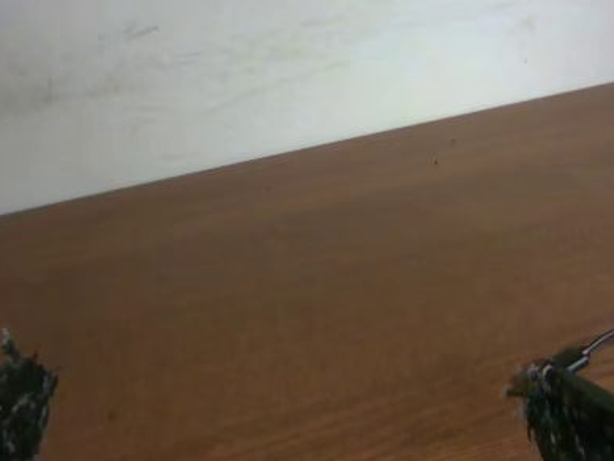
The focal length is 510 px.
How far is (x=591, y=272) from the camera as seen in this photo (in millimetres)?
368

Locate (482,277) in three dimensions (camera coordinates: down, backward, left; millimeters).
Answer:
(34, -379, -129)

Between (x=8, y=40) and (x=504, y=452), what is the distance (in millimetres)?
567

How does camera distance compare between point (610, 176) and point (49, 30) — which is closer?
point (610, 176)

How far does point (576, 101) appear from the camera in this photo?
2.085 feet

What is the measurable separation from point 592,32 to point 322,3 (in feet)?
1.150

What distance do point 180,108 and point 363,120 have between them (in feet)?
0.727

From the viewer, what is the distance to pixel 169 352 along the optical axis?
0.359 meters

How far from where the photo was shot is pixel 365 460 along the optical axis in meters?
0.271

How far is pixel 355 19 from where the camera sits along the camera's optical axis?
57.1cm

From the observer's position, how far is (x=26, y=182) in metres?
0.588

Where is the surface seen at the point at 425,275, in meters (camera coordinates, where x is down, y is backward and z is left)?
(0.034, -0.391, -0.089)

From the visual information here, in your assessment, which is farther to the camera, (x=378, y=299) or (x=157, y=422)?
(x=378, y=299)

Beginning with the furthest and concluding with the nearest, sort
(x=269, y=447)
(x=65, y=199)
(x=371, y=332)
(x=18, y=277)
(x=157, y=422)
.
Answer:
(x=65, y=199)
(x=18, y=277)
(x=371, y=332)
(x=157, y=422)
(x=269, y=447)

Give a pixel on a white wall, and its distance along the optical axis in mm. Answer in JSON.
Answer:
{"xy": [191, 19], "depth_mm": 538}

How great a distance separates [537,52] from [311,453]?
569 millimetres

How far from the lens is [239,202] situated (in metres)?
0.534

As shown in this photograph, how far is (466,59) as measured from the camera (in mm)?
619
